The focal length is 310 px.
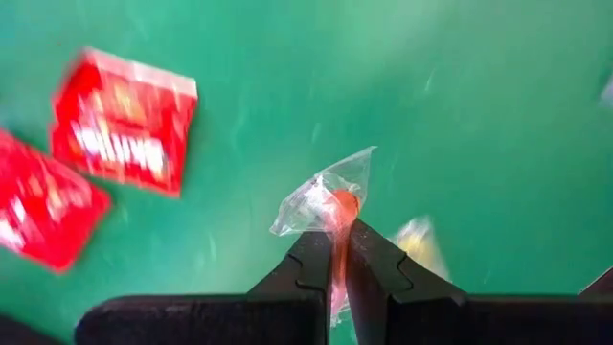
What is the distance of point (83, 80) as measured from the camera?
0.604ft

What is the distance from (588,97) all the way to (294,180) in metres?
0.18

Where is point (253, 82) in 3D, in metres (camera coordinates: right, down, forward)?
(-0.033, -0.055, 0.185)

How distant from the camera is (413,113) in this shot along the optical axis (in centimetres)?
18.7

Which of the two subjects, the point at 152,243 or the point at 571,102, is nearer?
the point at 571,102

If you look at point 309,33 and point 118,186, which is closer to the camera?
point 309,33

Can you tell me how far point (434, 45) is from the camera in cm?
17.5

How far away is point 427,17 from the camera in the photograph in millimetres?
170

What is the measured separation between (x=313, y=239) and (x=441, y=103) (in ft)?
0.46

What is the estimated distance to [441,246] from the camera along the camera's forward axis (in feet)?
0.70

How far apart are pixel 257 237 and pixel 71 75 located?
0.501 feet

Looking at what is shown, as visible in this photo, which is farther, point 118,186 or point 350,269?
point 118,186

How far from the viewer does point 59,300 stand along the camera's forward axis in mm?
243

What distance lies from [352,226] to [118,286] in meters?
0.23

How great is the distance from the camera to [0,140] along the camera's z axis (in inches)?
7.59

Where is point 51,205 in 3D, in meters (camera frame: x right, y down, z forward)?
(-0.174, 0.020, 0.207)

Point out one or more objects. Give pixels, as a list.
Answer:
- clear-wrapped candy (328, 203)

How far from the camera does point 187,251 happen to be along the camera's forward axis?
0.22 metres
